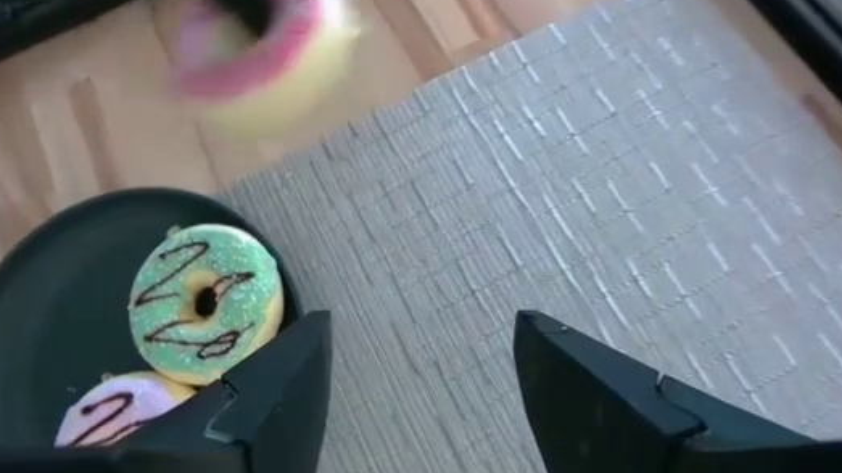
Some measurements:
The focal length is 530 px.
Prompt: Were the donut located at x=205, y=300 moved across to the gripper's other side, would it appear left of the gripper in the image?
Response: no

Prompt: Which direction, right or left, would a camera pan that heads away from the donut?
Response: right

